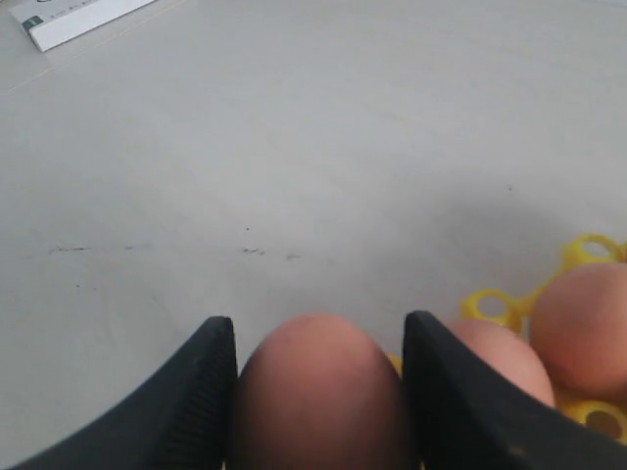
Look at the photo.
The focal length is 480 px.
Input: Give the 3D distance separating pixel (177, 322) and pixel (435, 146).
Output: 19.0 centimeters.
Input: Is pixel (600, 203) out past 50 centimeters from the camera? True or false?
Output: False.
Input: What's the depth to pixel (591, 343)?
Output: 14.5 centimeters.
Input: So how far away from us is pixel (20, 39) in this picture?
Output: 56.5 centimeters.
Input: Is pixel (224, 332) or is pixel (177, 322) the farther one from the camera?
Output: Pixel (177, 322).
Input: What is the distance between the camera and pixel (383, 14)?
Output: 44.9 centimeters.
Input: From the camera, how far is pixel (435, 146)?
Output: 31.3 centimeters.
